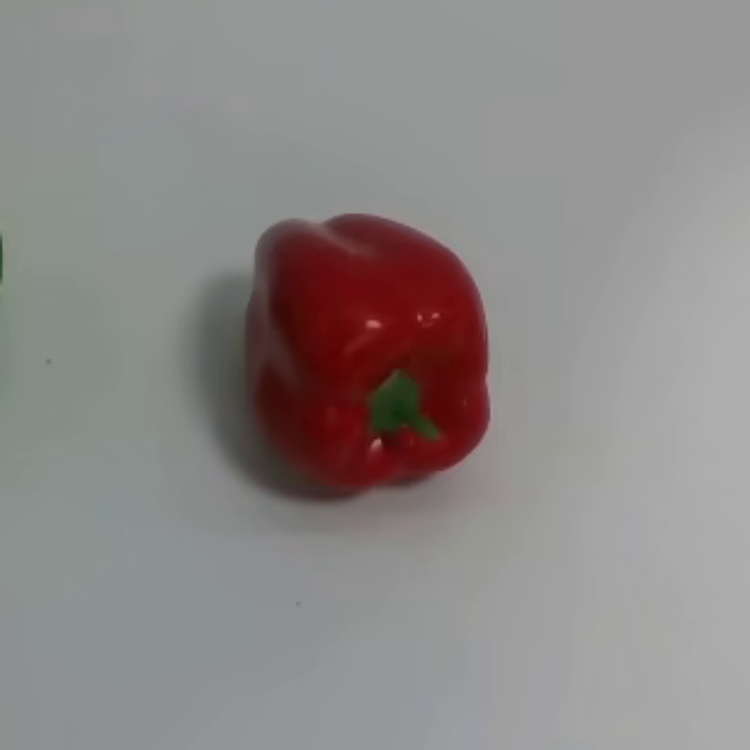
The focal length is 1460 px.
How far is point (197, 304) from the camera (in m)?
0.498
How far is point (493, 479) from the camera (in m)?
0.460
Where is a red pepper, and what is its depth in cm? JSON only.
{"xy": [365, 326], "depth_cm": 41.7}
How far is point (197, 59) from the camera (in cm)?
57.7
